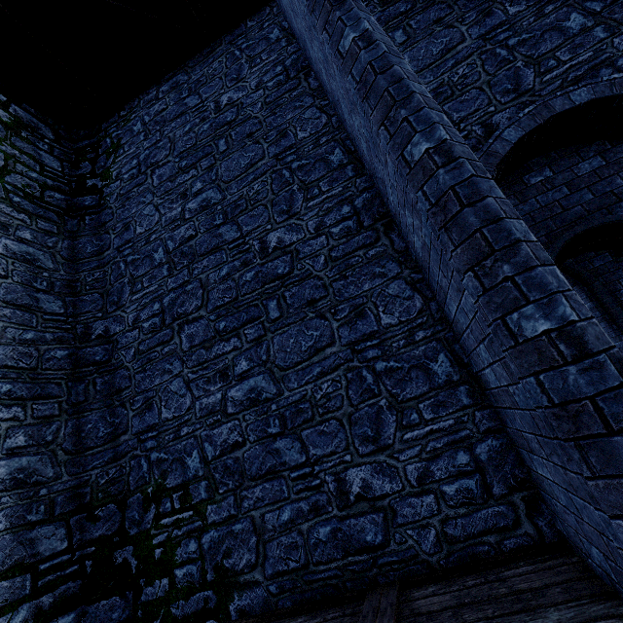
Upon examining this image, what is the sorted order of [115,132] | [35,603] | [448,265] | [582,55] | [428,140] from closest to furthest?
[428,140], [448,265], [35,603], [582,55], [115,132]

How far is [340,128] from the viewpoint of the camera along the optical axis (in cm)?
498

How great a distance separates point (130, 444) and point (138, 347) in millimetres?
1489

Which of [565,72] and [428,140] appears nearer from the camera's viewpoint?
[428,140]

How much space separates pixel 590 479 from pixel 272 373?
3.27 m

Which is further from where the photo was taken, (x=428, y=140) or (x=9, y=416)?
(x=9, y=416)

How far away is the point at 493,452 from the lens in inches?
125

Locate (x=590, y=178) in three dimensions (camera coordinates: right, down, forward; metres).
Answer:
(3.76, -1.79, 4.20)

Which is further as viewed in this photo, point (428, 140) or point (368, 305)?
point (368, 305)

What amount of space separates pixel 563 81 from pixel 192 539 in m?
7.54

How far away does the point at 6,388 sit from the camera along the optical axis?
4.29 m

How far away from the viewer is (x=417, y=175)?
2404mm

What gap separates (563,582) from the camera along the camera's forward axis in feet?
7.72

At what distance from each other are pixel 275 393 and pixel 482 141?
4318mm

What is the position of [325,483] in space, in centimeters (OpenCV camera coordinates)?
(16, 200, 363)

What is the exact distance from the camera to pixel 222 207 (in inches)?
211

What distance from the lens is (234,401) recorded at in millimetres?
4297

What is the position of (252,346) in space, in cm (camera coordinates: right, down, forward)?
(-84, 49, 444)

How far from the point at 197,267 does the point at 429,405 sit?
160 inches

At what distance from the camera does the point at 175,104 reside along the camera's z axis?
664 centimetres

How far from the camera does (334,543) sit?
3.43 metres

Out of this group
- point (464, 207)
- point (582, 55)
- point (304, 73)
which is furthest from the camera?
point (304, 73)

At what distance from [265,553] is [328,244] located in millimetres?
3953
